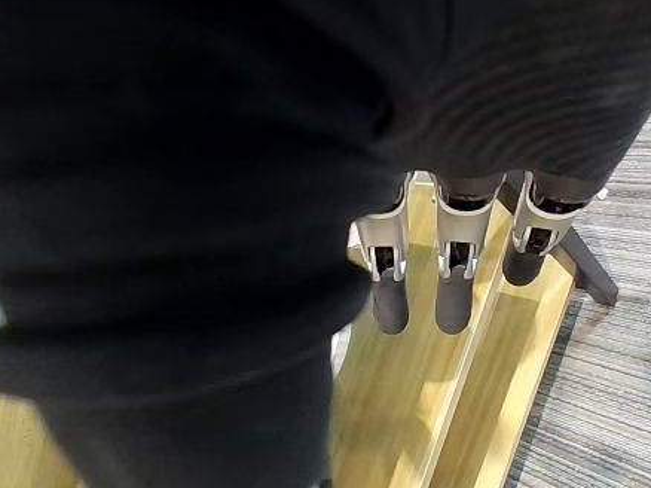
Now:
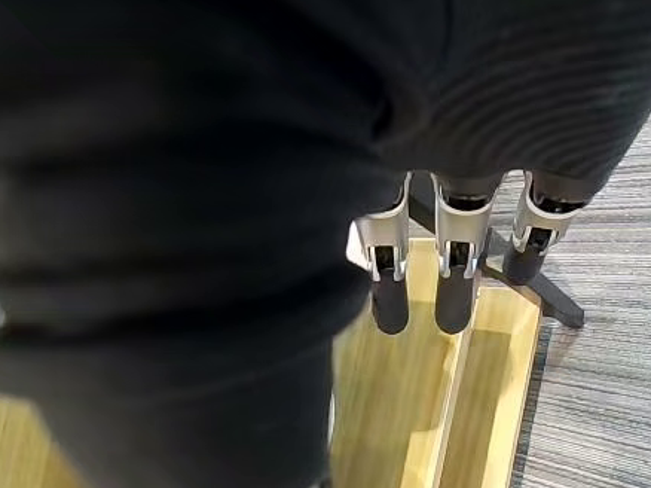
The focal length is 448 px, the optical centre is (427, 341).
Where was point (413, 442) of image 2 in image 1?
[426, 393]
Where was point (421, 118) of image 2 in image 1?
on the gripper
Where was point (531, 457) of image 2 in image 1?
[541, 430]
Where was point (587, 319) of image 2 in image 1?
[621, 297]
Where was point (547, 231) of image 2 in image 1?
on the gripper
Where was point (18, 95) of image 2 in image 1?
on the gripper
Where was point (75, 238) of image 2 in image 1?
on the gripper
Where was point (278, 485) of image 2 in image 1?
on the gripper
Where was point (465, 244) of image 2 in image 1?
on the gripper
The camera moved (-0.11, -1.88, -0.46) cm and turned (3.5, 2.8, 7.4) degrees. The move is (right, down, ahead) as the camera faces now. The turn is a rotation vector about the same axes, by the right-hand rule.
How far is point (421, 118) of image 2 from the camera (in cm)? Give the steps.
Same point in image 1: it moves with the camera, so can't triangulate
Estimated depth ≈ 6.1 cm
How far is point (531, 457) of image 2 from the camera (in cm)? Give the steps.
Same point in image 1: (541, 430)
Lens distortion: small
With the camera's turn undone = (541, 430) rotated by (-3.5, -2.8, -7.4) degrees = (532, 443)
Disparity in y = 443 − 457 = -14 px
Pixels from centre = 443 − 341 = 102 px
Depth = (focal length × move down − pixels from centre × move ahead) ÷ disparity = (448 × (-1.88) − 102 × (-0.46)) ÷ (-14) = (-842.24 − (-46.92)) ÷ (-14) = -795.32 ÷ (-14) = 56.8 cm
